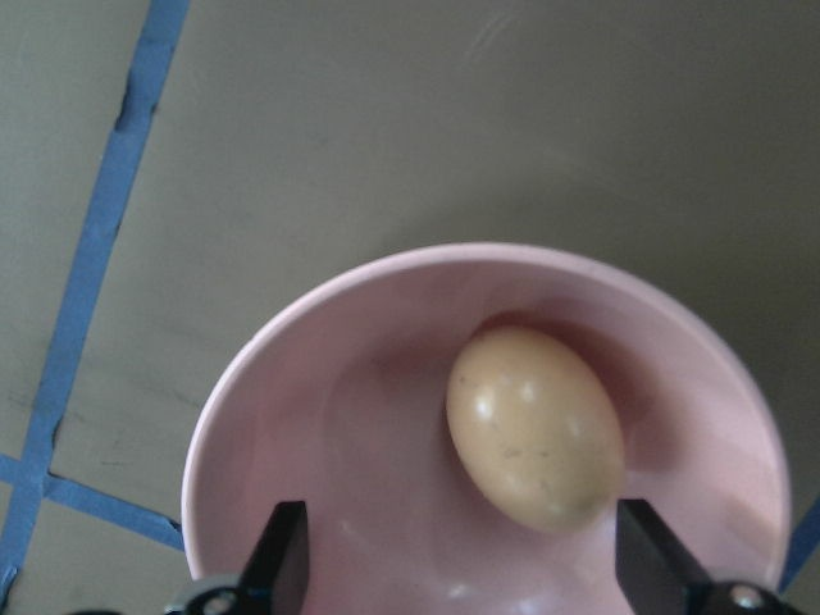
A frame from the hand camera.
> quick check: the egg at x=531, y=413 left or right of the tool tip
The answer is right.
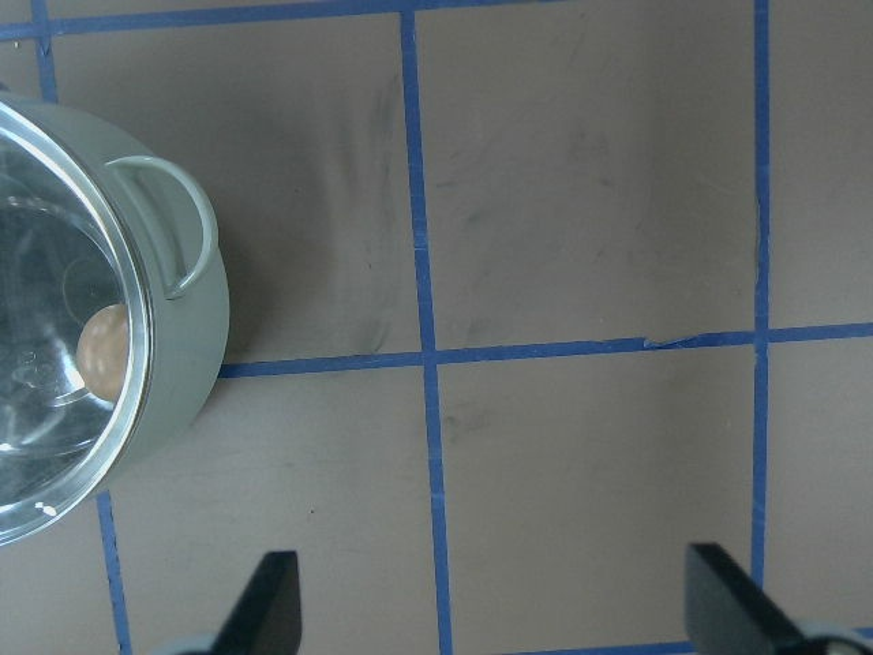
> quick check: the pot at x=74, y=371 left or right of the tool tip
The answer is left.
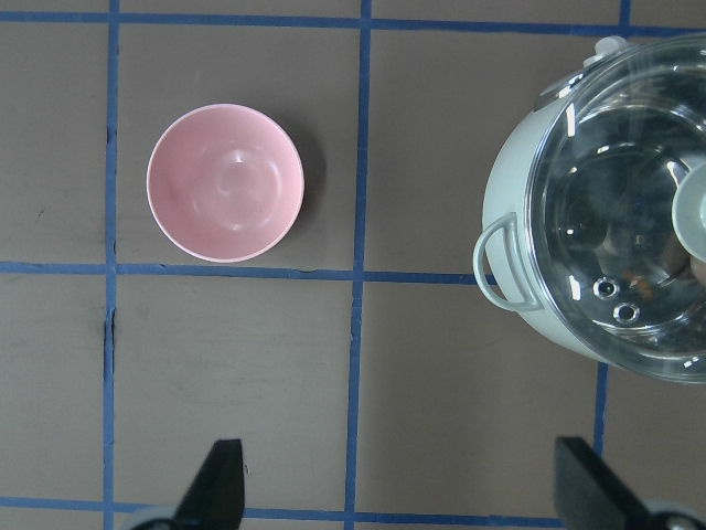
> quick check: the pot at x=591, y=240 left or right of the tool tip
The answer is right.
